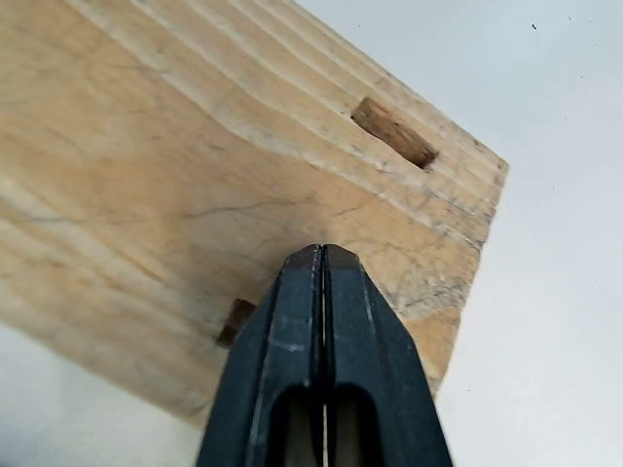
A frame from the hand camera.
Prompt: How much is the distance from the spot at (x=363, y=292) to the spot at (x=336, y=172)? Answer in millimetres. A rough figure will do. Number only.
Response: 55

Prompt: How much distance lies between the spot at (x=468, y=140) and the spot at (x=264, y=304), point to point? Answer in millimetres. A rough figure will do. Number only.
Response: 112

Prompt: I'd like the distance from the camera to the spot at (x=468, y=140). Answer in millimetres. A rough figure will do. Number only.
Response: 126

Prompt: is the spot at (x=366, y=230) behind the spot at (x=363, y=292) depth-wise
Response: Yes.

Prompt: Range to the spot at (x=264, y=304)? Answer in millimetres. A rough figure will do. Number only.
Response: 67

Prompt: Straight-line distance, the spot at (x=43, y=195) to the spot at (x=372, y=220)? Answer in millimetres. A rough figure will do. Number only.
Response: 98

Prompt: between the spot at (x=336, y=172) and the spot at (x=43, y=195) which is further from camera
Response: spot at (x=336, y=172)

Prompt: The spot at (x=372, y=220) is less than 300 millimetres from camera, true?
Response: Yes.

